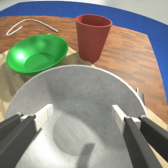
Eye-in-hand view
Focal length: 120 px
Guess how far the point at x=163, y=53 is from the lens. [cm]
About 175 centimeters
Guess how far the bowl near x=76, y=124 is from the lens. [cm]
About 16 centimeters
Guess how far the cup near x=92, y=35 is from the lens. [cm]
About 19 centimeters
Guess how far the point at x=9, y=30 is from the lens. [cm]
About 35 centimeters
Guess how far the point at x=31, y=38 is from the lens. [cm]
About 24 centimeters
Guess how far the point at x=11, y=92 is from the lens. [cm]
About 19 centimeters
